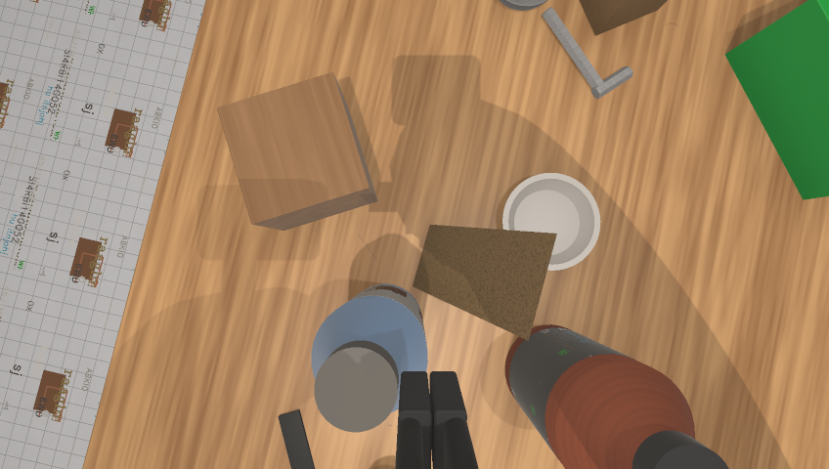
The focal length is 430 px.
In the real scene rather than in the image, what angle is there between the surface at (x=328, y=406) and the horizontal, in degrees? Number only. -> 0
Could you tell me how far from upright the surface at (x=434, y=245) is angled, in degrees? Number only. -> 21
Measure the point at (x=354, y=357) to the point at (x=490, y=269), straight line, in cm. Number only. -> 9.8
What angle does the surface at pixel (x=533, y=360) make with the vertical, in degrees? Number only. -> 0
